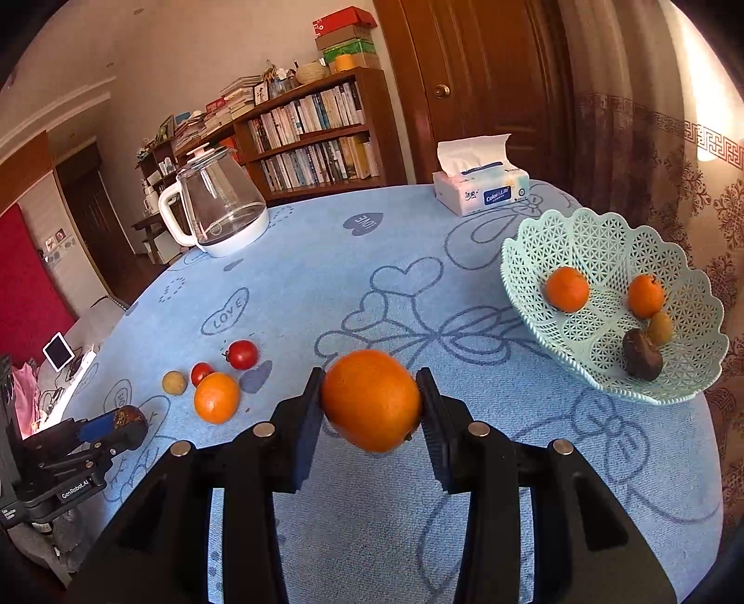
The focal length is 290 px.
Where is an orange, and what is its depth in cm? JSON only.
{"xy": [372, 400], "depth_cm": 9.4}
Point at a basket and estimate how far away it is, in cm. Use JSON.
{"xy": [605, 251], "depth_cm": 21.5}
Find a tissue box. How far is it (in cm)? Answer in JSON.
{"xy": [481, 195], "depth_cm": 35.8}
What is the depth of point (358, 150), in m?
1.157
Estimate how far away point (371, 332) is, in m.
0.249
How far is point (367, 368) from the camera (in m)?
0.103
